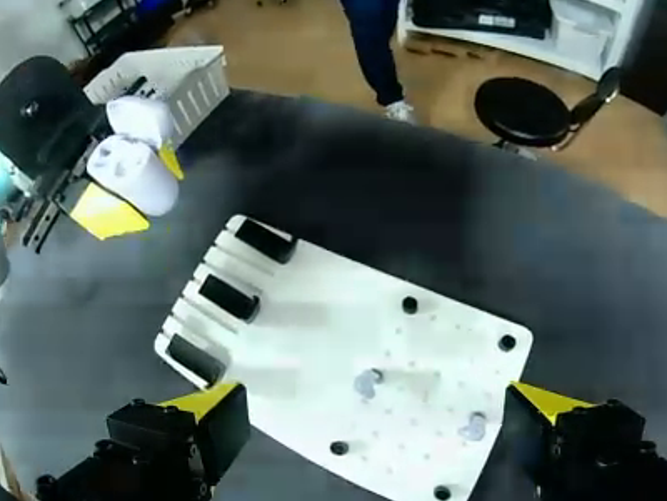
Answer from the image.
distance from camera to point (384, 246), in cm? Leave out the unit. 31.0
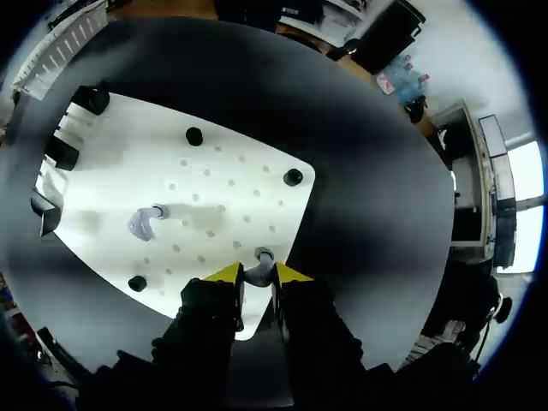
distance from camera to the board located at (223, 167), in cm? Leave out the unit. 13.1
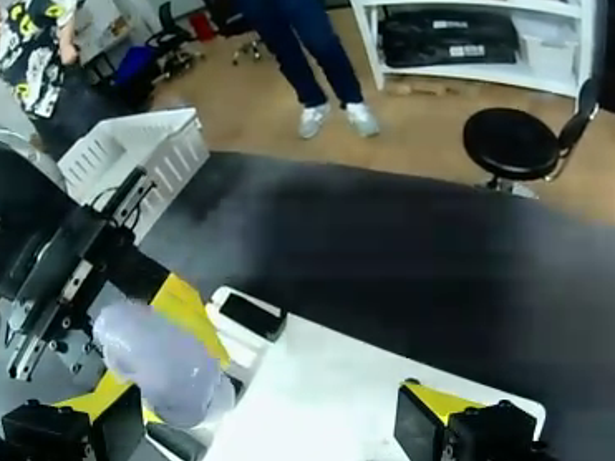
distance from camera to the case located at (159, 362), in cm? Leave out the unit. 10.4
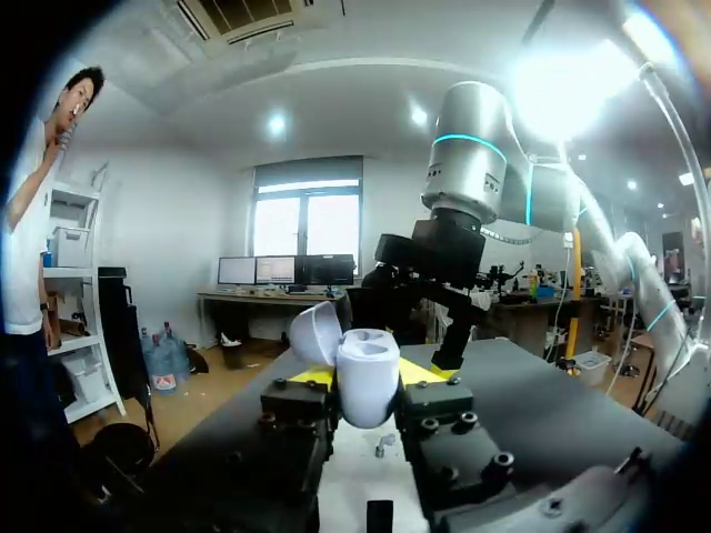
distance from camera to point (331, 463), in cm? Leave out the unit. 19.6
